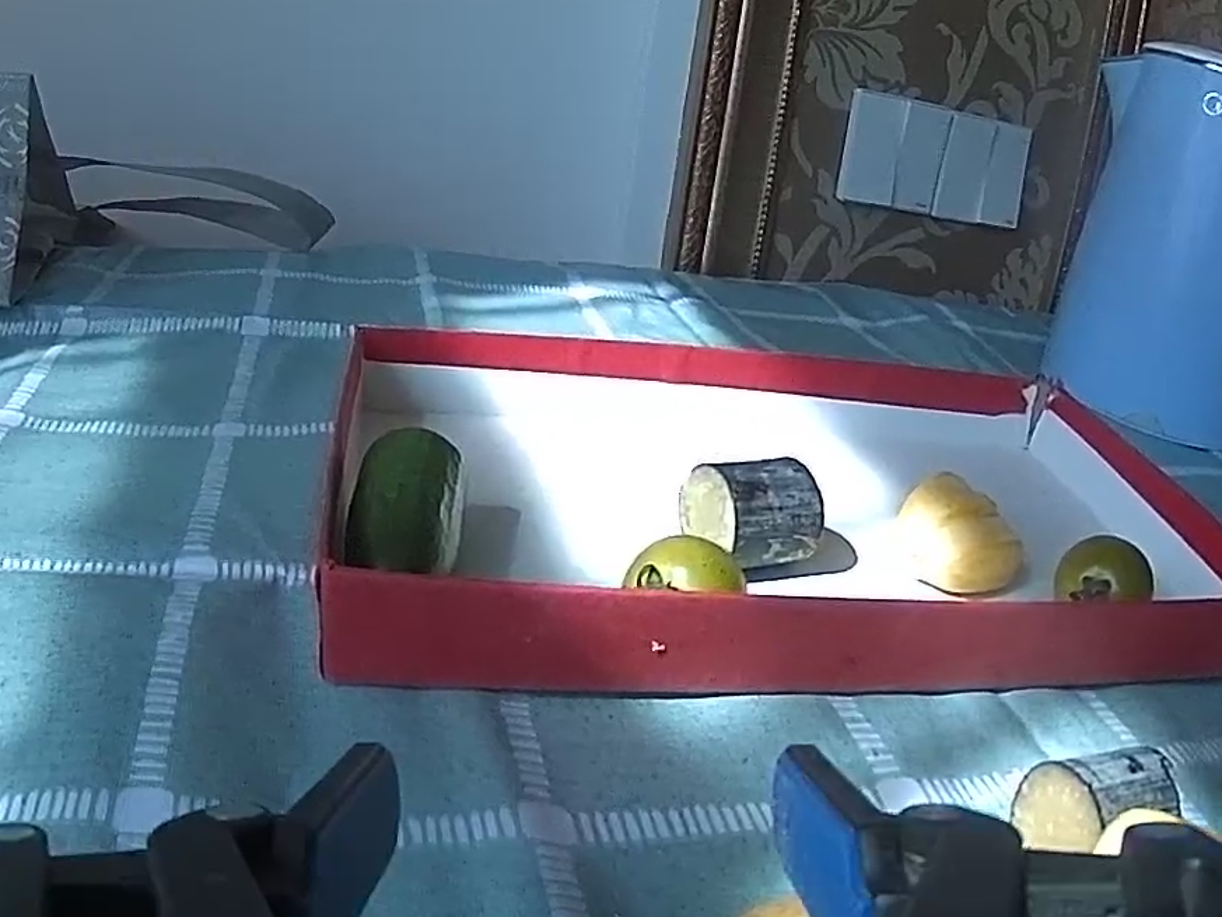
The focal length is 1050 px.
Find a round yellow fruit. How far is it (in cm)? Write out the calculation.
Pixel: (680, 560)
Opposite edges: (635, 559), (739, 567)
Size in the image = √((739 − 635)² + (567 − 559)²) = 104 px
Real size ≈ 2.8 cm
Distance = focal length × real size ÷ size in the image = 1050 × 2.8 ÷ 104 = 28.3 cm
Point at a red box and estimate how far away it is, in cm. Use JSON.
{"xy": [580, 440], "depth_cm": 39.7}
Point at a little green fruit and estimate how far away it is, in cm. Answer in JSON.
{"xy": [1100, 566], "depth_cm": 31.2}
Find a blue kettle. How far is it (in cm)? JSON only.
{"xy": [1170, 326], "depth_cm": 53.3}
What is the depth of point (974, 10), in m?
0.720
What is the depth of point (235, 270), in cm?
55.6
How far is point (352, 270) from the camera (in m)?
0.581
